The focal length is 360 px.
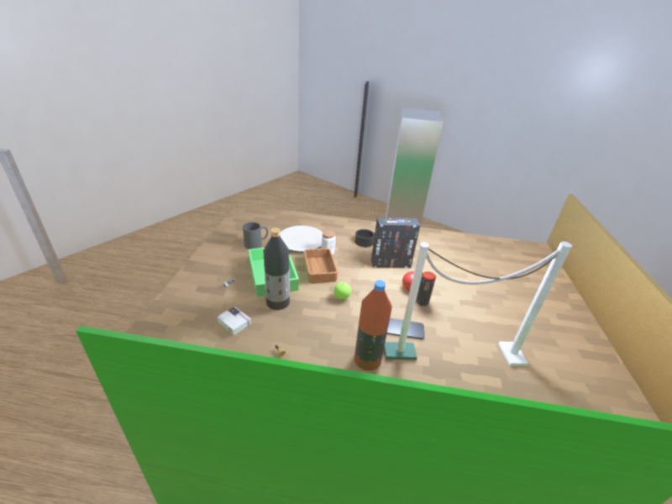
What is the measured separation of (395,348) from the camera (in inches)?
46.77

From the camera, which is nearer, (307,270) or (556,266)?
(556,266)

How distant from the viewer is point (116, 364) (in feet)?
3.46

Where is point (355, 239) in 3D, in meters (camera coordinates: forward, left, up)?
(1.721, -0.093, 0.058)

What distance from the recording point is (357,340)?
1097 millimetres

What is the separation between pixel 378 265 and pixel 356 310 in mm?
291

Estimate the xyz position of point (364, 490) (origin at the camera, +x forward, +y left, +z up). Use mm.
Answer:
(1237, -99, -810)

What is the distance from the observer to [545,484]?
1.06 meters

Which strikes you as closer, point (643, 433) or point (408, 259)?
point (643, 433)

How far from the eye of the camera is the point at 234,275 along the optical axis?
147.3 cm

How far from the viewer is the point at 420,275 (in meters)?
1.00

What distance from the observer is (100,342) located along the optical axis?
1.01 m

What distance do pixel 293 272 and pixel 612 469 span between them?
1137mm

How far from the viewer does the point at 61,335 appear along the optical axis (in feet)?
7.59

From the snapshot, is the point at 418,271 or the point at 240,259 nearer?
the point at 418,271

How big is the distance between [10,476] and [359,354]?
5.781 ft

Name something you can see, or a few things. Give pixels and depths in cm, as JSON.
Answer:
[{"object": "can", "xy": [426, 288], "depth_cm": 133.8}, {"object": "tray", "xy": [320, 265], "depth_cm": 156.7}, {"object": "box", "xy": [395, 243], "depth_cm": 151.0}]

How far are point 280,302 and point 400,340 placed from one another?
17.44 inches
